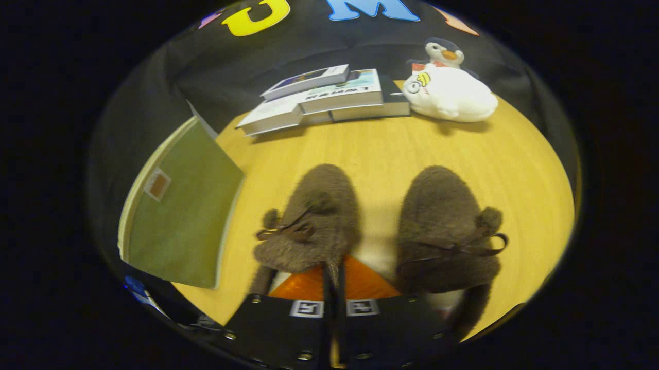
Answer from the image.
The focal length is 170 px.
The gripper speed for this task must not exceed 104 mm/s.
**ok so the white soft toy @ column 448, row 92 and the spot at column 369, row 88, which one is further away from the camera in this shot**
spot at column 369, row 88

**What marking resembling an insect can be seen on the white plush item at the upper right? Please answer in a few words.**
A yellow and black bee

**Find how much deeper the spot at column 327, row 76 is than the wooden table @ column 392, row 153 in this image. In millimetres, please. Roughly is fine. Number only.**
56

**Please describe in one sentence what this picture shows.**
A fisheye view from a gripper shows a pair of fuzzy brown shoes with bows on a wooden surface, with a stack of books, plush toys and a green panel-like object around them, and colourful letters on a dark backdrop.

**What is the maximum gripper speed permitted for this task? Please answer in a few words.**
104 mm/s

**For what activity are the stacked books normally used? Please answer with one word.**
Reading

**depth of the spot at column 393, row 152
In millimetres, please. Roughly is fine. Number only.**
243

